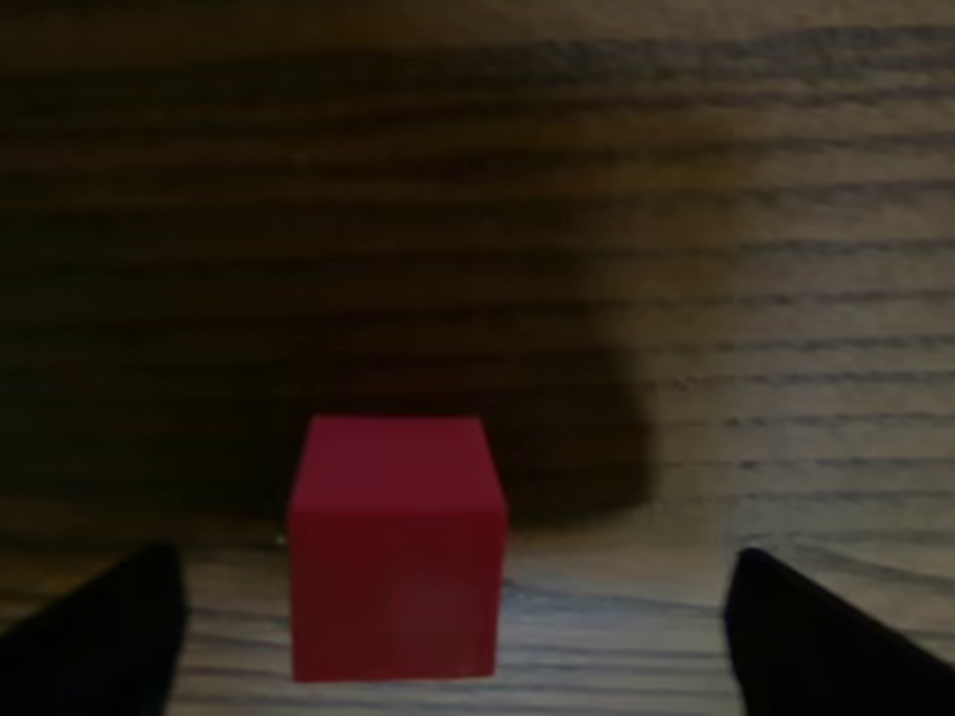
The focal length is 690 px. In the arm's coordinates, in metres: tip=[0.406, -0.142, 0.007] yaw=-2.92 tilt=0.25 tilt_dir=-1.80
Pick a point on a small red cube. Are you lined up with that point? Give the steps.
Small red cube: pixel (399, 552)
Spot straight below the gripper: (448, 588)
Gap right in the image: about -0.007 m
Gap up in the image: about 0.015 m
Image right, in the arm's axes = (cos(yaw), sin(yaw)) = (cos(-2.92), sin(-2.92)) = (-0.976, -0.220)
Image up, in the arm's axes = (-sin(yaw), cos(yaw)) = (0.220, -0.976)
Move = gap right * image right + gap up * image up = -0.007 * (-0.976, -0.220) + 0.015 * (0.220, -0.976) = (0.010, -0.013) m
Goal = tip + move = (0.406, -0.142) + (0.010, -0.013) = (0.416, -0.155) m
Distance to move = sqrt(0.010^2 + (-0.013)^2) = 0.016 m
Lined up (within 0.02 m)? 0.016 < 0.02, so yes
